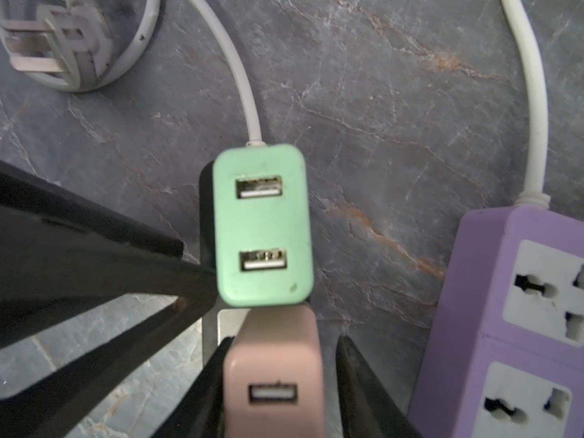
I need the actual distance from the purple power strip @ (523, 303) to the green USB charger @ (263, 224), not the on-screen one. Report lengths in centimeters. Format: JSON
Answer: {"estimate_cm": 11.7}
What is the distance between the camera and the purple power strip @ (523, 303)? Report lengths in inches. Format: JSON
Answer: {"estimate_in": 4.2}
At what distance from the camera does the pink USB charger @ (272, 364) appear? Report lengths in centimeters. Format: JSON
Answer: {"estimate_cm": 6.3}
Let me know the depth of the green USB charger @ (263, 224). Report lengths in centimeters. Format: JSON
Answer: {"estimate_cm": 6.5}
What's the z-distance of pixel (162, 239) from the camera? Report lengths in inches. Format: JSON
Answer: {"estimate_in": 4.4}
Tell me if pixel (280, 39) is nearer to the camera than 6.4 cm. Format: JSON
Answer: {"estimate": false}
